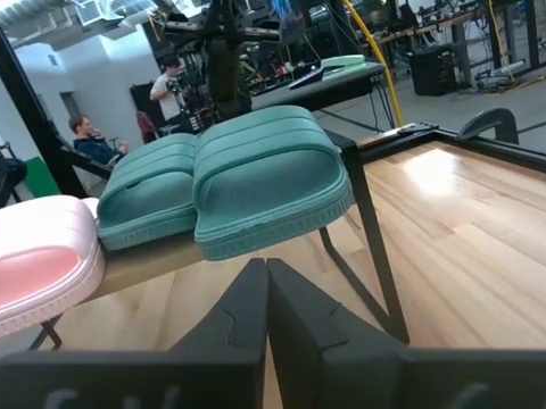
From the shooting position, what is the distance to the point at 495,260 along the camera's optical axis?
386 mm

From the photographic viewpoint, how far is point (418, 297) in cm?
36.8

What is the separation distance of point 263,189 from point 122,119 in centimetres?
555.7

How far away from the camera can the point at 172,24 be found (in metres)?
0.567

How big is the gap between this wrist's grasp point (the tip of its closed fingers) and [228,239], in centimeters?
9.2

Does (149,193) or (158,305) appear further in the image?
(158,305)

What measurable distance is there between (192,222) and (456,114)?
14.771ft

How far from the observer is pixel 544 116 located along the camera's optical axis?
10.963 ft

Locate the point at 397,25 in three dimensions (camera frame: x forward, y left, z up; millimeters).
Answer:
(4725, -1514, 2204)

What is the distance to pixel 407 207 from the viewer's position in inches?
21.58

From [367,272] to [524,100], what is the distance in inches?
169.04

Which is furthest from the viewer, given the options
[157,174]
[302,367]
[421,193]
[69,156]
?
[69,156]

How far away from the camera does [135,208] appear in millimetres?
277

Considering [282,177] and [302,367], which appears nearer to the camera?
[302,367]

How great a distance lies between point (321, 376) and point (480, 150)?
2.275 feet

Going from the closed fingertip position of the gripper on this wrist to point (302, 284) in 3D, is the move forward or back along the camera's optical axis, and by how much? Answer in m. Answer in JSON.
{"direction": "back", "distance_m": 0.022}

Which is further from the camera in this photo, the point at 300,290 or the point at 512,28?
the point at 512,28

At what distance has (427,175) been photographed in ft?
2.089

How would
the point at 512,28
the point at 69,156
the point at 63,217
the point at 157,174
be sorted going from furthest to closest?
the point at 512,28, the point at 69,156, the point at 157,174, the point at 63,217

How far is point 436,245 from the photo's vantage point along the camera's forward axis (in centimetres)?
44.0

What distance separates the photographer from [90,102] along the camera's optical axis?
5.048 meters

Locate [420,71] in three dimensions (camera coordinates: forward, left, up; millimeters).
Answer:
(4796, -1808, 1658)

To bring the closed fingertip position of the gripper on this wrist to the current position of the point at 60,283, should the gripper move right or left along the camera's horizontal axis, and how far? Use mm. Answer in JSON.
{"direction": "left", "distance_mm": 132}

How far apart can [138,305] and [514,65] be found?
4810 mm

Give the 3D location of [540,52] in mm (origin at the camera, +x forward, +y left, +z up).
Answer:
(4306, -2871, 1639)

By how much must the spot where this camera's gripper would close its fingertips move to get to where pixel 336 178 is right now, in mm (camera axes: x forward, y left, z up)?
(119, -39, 35)

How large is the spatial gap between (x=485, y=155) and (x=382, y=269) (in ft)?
1.500
